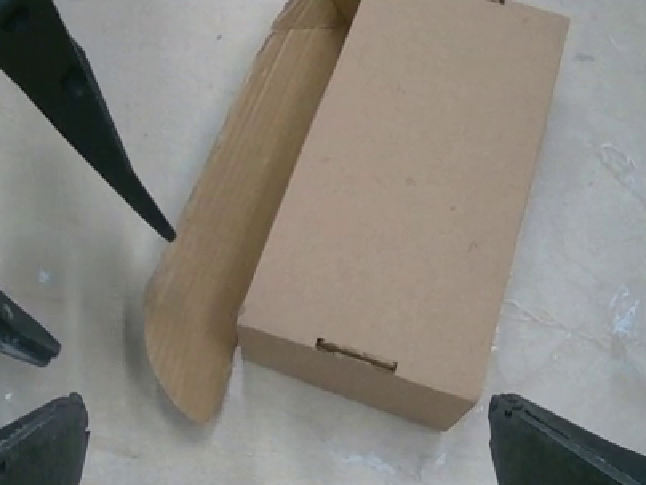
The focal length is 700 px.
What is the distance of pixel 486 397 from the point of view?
0.969ft

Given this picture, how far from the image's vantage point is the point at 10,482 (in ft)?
0.345

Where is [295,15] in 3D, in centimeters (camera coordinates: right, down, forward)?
(-1.3, -10.5, 32.7)

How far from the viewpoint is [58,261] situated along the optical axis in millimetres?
309

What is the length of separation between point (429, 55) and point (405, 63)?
0.037 feet

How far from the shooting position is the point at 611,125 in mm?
354

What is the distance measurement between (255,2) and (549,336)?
0.227 meters

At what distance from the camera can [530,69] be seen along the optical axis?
0.301 meters

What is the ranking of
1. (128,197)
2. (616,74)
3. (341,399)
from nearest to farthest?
(128,197)
(341,399)
(616,74)

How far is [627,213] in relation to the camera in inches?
13.18

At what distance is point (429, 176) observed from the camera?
0.278m

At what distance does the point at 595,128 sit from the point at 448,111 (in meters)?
0.105

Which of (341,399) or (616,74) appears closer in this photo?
(341,399)

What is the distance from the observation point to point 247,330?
25.4 cm

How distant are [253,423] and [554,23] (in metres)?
0.216

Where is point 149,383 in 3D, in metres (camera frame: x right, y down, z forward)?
(-0.074, 0.060, 0.290)

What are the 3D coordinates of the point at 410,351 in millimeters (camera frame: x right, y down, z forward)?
(31, 39, 249)

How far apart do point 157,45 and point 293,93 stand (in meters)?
0.085

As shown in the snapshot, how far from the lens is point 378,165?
0.279 meters

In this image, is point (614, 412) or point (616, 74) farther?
point (616, 74)

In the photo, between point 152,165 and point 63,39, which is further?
point 152,165

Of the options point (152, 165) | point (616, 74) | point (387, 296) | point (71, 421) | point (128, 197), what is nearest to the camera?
point (71, 421)

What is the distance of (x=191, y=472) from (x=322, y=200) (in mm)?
122
